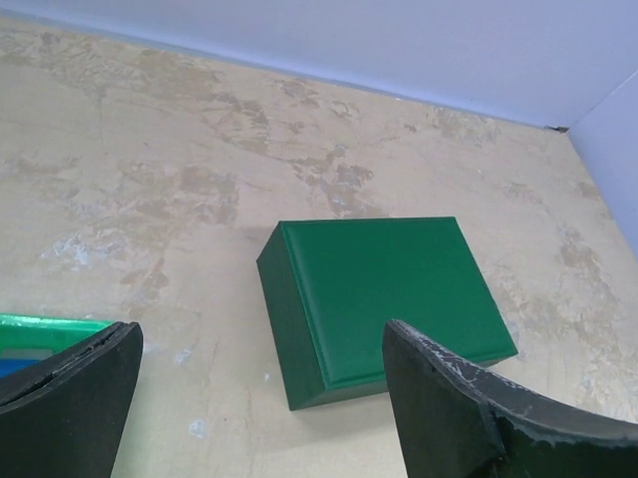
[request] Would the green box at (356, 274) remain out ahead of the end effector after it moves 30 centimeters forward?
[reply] No.
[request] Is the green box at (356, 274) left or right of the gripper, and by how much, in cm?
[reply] 7.9 centimeters right.
